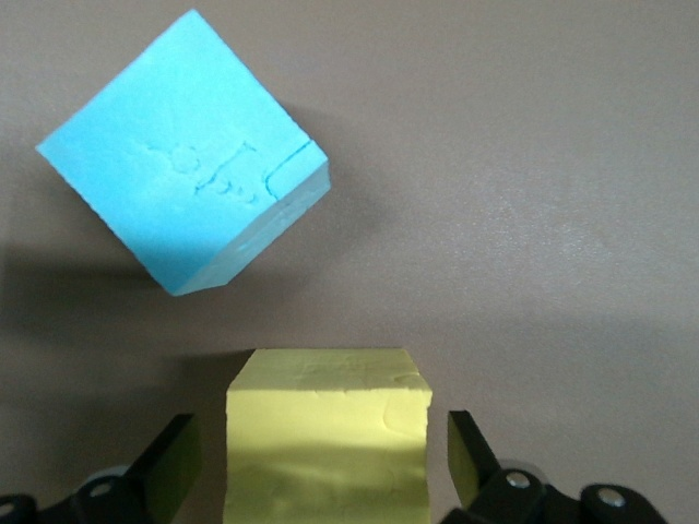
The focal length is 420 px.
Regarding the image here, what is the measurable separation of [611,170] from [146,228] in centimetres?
18.9

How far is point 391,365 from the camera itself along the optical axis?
155 millimetres

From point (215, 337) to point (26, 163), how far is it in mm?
109

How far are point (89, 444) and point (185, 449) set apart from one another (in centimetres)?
7.7

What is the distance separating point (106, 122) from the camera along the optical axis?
0.121 meters

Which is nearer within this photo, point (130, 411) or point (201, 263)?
point (201, 263)

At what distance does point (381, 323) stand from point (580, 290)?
9.0 centimetres

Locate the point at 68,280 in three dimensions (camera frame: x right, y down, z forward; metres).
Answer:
(-0.121, 0.007, 0.179)

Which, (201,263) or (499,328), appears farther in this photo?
(499,328)

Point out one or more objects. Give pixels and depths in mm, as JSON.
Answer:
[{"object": "yellow block", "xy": [324, 421], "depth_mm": 124}, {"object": "light blue block", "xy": [186, 153], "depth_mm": 123}]

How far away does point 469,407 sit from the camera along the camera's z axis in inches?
7.36

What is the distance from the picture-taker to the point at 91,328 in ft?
0.590

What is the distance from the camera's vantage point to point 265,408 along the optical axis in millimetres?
123

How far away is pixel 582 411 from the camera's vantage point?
18.9 centimetres

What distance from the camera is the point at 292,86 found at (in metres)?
0.181

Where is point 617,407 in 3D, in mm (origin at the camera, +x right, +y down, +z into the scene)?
(120, 65, 189)

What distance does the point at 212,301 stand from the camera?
0.181 m
